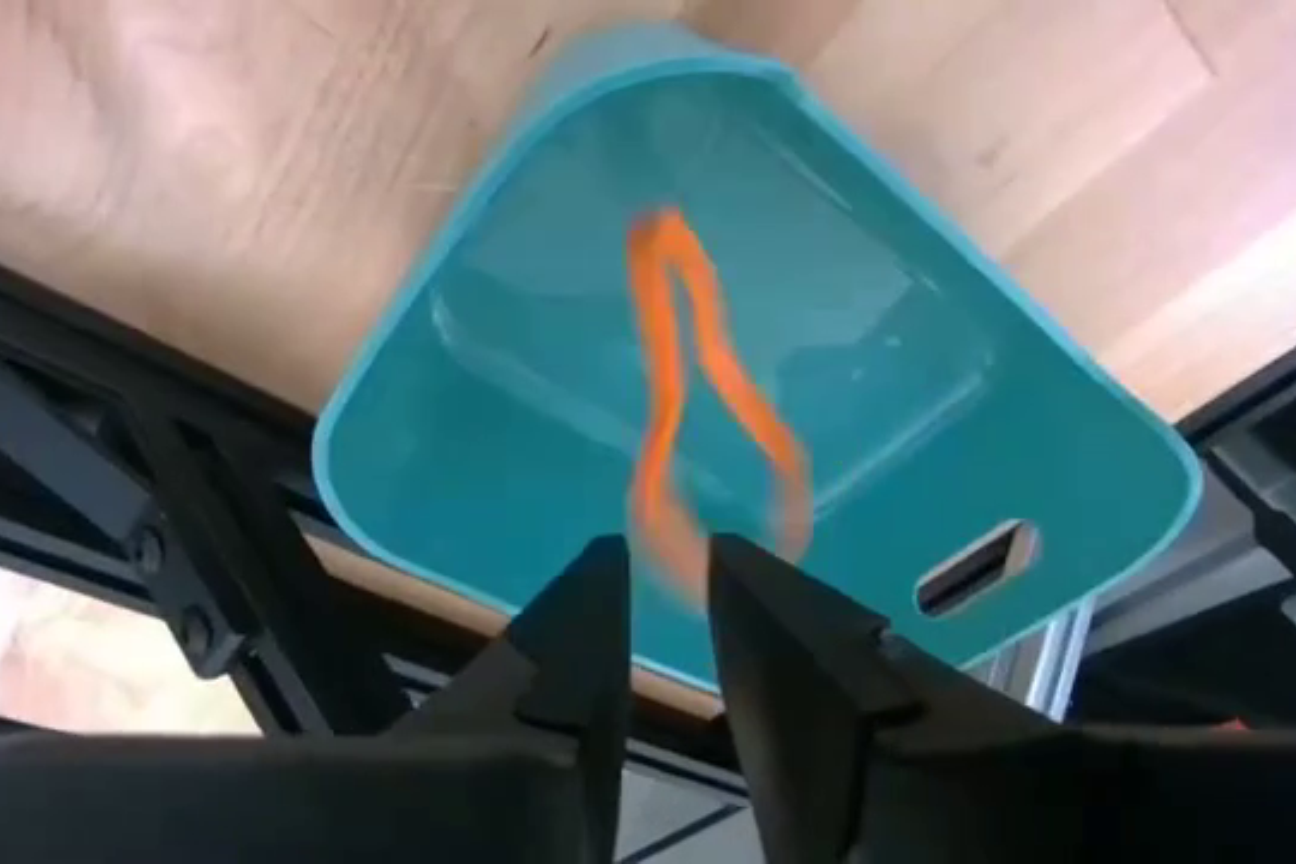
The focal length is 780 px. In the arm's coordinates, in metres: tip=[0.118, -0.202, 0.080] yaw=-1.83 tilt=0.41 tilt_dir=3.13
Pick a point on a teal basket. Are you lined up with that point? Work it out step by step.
Teal basket: at (778, 411)
Spot straight below the gripper: (596, 267)
Error right in the picture: about 0.047 m
Error up in the picture: about -0.042 m
Picture right, in the arm's axes = (cos(yaw), sin(yaw)) = (cos(-1.83), sin(-1.83)) = (-0.256, -0.967)
Picture up, in the arm's axes = (-sin(yaw), cos(yaw)) = (0.967, -0.256)
Move = error right * picture right + error up * picture up = 0.047 * (-0.256, -0.967) + (-0.042) * (0.967, -0.256) = (-0.053, -0.035) m
New position = tip + move = (0.118, -0.202) + (-0.053, -0.035) = (0.065, -0.237) m
Distance to move = sqrt((-0.053)^2 + (-0.035)^2) = 0.064 m
Lined up (within 0.02 m)? 0.064 >= 0.02, so no
